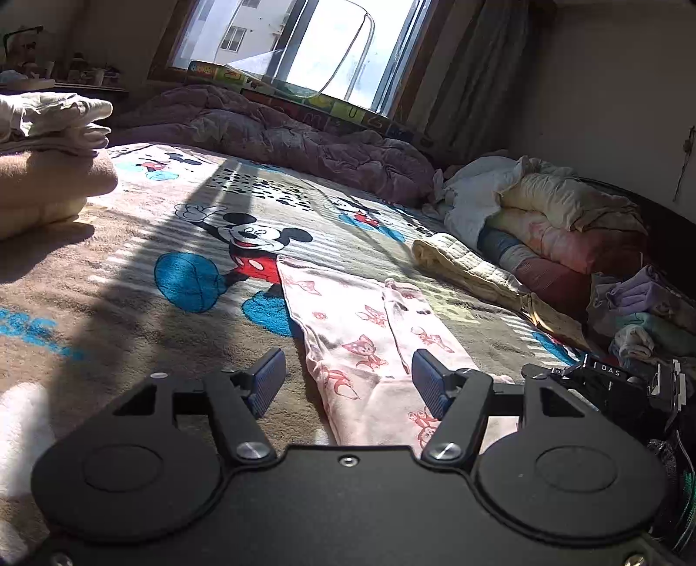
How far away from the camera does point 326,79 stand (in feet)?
4.82

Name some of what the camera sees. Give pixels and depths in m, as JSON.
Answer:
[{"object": "folded cream quilted cloth", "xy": [460, 265], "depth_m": 0.630}, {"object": "Mickey Mouse blanket", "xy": [130, 278], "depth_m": 0.261}, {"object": "purple duvet", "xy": [304, 147], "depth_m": 1.383}]

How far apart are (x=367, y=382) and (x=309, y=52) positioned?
180.3 centimetres

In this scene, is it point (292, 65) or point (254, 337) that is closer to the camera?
point (254, 337)

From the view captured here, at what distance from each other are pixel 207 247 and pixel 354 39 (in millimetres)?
1666

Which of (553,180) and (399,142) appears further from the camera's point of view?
(399,142)

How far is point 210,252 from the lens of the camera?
38.0 centimetres

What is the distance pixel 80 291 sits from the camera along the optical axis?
0.21 m

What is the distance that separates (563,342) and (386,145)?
4.463ft

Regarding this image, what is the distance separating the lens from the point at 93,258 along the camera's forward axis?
0.843ft

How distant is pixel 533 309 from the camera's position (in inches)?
25.90

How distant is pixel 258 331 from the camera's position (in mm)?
274

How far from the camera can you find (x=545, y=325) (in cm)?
60.2

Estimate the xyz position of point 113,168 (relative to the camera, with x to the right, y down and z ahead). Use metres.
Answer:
(-0.313, -0.148, 0.325)

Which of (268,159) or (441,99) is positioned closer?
(268,159)

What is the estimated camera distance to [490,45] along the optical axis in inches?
58.91

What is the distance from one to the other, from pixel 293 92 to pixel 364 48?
49.4 cm

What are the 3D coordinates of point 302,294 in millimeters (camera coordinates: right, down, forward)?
(-54, 15, 363)
